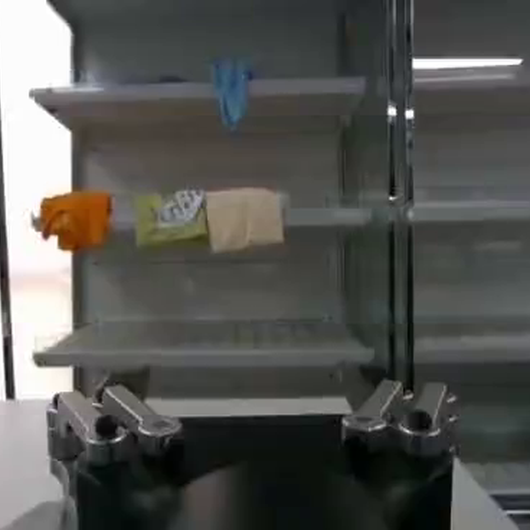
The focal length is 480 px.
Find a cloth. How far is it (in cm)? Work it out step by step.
Location: (245, 210)
Edges: (207, 223), (282, 215)
Size in the image = sqrt((282 - 207)^2 + (223 - 215)^2) = 75 px
Physical size ≈ 19.2 cm
Depth = focal length * physical size / size in the image = 480 * 19.2 / 75 = 122.9 cm
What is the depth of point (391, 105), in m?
1.087
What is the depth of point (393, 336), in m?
1.136
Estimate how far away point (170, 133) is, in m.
1.594
